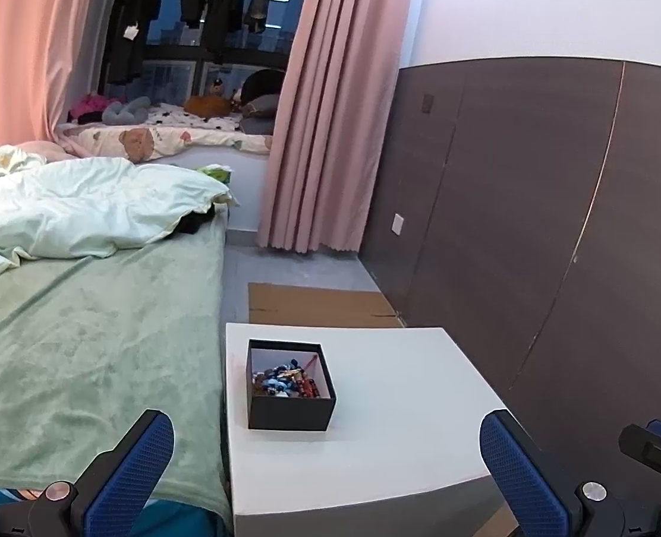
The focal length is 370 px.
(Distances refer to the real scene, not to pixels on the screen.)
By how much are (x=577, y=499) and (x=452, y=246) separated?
133.7 centimetres

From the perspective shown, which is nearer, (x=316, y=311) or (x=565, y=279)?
(x=565, y=279)

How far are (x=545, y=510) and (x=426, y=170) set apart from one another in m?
1.617

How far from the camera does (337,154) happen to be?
1.900 m

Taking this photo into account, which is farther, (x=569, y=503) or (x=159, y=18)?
(x=159, y=18)

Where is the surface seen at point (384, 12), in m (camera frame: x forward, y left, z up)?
(1.592, -0.287, 1.380)

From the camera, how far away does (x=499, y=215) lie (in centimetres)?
108.4

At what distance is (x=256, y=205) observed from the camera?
80.17 inches

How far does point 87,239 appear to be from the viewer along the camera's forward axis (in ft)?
2.381

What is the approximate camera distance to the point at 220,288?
2.495ft

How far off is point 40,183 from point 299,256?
4.792 feet

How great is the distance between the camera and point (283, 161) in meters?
1.855

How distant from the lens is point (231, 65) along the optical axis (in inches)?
97.16

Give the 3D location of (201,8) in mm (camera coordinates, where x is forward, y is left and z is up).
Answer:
(1728, 769, 1627)

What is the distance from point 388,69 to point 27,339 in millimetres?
1955

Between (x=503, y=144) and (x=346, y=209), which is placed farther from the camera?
(x=346, y=209)

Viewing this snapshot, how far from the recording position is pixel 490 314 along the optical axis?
1082mm

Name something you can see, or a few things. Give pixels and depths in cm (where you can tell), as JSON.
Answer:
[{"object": "green sheet", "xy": [35, 356], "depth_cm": 41.4}, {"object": "crumpled pale duvet", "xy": [25, 213], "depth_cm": 66.6}, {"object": "small black open box", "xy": [290, 394]}, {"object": "white low table", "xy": [380, 427], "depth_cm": 46.2}, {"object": "dark panelled wall", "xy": [588, 225], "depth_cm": 73.9}]
